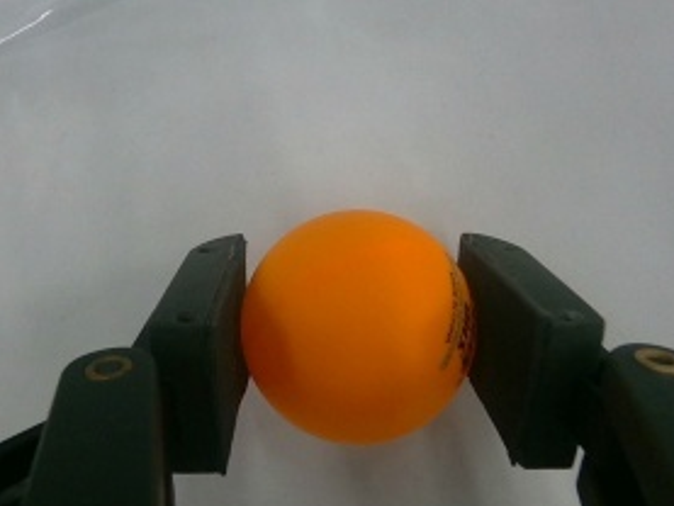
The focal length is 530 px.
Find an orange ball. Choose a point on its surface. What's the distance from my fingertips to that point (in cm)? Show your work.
Where the fingertips would meet: at (357, 320), depth ≈ 11.2 cm
Orange ball: at (356, 310), depth ≈ 8.3 cm
Forward = object depth - fingertip depth = 8.3 - 11.2 = -2.9 cm
Right of the fingertips ≈ -0.2 cm
Down from the fingertips ≈ -0.3 cm
Straight-line distance = √(forward² + right² + down²) = √((-2.9)² + (-0.2)² + (-0.3)²) = 2.9 cm
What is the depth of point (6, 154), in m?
0.12
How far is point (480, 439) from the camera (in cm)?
10.9
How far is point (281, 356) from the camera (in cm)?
8.6
